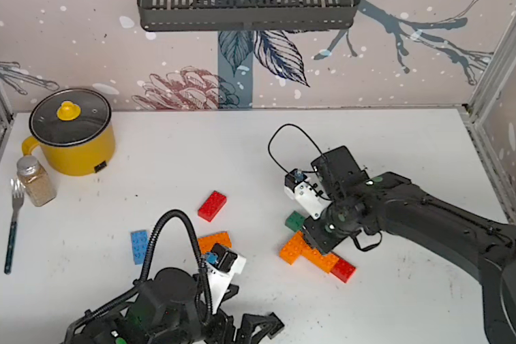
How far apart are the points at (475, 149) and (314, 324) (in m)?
0.610
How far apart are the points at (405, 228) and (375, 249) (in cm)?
15.8
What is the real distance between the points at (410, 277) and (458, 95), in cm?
54.1
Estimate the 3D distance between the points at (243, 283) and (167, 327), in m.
0.336
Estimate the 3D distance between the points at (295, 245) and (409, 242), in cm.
34.0
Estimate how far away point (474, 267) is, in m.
0.531
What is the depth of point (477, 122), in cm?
126.5
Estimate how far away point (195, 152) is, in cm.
114.8
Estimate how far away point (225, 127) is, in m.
1.253
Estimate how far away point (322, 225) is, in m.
0.838
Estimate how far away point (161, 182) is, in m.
1.094
